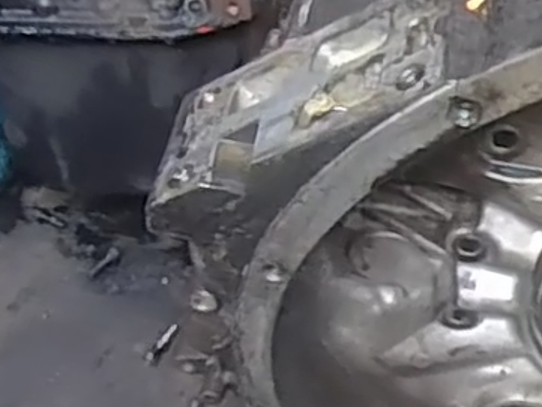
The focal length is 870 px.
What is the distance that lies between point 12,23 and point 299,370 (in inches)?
19.42

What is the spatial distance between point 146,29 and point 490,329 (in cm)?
47.3

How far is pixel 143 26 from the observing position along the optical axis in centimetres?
85.1

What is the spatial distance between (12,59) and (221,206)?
59.2 cm

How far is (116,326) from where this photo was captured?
0.982 m

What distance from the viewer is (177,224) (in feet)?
1.340

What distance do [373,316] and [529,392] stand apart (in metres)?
0.116

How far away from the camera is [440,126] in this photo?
32.8 cm

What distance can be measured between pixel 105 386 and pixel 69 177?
24.2 cm

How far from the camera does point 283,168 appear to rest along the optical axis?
36.7cm

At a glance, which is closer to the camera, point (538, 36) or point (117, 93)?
point (538, 36)

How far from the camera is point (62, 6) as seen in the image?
85.3 centimetres

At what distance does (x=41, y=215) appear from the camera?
1.078 metres

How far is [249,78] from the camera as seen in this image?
1.406 feet

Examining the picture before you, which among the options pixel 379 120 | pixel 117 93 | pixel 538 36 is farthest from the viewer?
pixel 117 93

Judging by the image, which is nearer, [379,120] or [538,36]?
[538,36]

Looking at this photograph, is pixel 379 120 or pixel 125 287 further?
pixel 125 287

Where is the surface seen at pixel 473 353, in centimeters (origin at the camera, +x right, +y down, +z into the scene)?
(13.1, 9.7, 55.6)

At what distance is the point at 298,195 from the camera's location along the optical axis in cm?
37.6

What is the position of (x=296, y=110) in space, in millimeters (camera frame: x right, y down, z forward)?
(11, -40, 375)

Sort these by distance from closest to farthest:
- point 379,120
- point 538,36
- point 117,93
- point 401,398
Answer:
point 538,36 → point 379,120 → point 401,398 → point 117,93

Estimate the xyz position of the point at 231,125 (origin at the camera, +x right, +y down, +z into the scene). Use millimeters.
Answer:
(-18, -36, 405)

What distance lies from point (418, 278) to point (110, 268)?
54.2 centimetres
